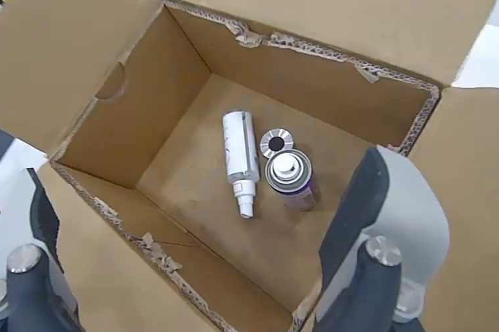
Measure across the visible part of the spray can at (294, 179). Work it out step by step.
True span ~ 4.0 cm
Edge pixels: (269, 184), (312, 177)
Span in the image = sqrt((312 - 269)**2 + (184 - 177)**2) = 44 px
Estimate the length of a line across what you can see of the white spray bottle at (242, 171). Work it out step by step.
True span ~ 13.4 cm
Edge pixels: (237, 110), (246, 218)
Span in the image = sqrt((246 - 237)**2 + (218 - 110)**2) = 108 px
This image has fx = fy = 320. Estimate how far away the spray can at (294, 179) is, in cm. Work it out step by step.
Distance from the camera = focal length * true span / span in the image = 320 * 4.0 / 44 = 29.1 cm
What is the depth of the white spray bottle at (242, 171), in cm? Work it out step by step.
Distance from the camera = focal length * true span / span in the image = 320 * 13.4 / 108 = 39.7 cm
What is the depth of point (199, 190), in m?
0.436
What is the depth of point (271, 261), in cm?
36.9
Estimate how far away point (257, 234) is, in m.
0.386
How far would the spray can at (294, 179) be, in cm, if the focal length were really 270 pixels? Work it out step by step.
Distance from the camera = focal length * true span / span in the image = 270 * 4.0 / 44 = 24.5 cm
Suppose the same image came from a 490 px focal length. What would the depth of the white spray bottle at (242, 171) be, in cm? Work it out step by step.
Distance from the camera = focal length * true span / span in the image = 490 * 13.4 / 108 = 60.8 cm
